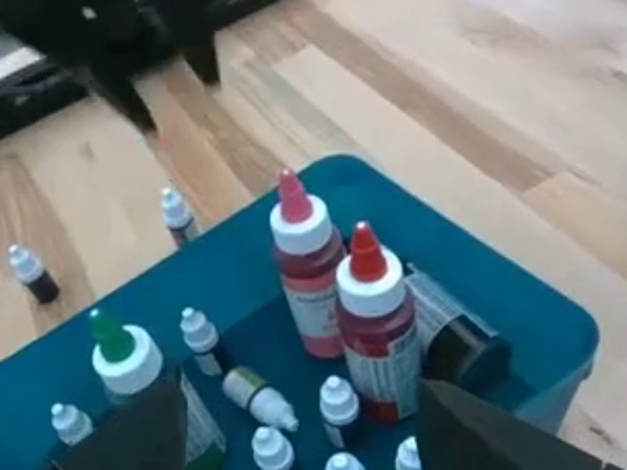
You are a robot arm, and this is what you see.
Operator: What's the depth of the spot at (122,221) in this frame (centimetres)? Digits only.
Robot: 49.9
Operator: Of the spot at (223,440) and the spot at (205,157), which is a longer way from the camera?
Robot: spot at (205,157)
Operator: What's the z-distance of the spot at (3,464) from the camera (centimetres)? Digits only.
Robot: 31.1
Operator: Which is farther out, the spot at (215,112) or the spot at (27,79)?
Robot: spot at (27,79)
